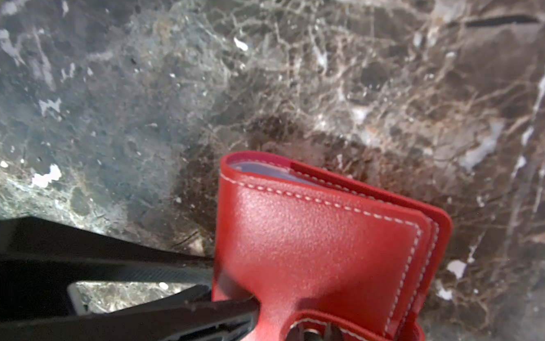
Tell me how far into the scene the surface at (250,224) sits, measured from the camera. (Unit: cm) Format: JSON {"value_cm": 9.4}
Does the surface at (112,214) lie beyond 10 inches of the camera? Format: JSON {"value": false}
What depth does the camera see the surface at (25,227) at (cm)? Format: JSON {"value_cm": 10.1}
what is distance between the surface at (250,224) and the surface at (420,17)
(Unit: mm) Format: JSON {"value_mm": 79}
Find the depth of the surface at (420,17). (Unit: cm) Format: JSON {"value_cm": 7.6}
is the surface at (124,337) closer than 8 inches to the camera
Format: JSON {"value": true}
